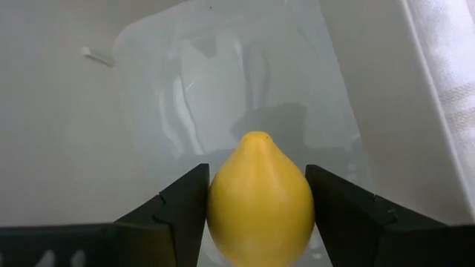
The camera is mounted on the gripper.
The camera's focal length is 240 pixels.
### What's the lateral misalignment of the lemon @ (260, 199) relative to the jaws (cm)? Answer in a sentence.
That's 0.3 centimeters left.

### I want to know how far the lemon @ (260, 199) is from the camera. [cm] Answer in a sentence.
The camera is 8.1 centimeters from the lemon @ (260, 199).

